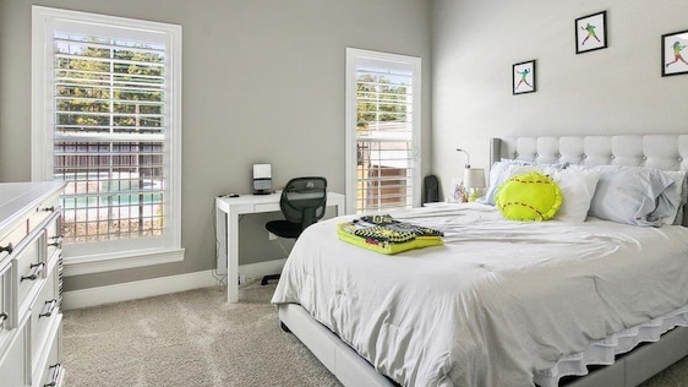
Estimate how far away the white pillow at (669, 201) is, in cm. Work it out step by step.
Edges: (673, 170), (662, 225)
True size ≈ 34.2 cm
Apparent size = √((673 − 662)² + (225 − 170)²) = 56 px
Focal length ≈ 420 px
Distance = focal length × true size ÷ apparent size = 420 × 34.2 ÷ 56 = 256.5 cm
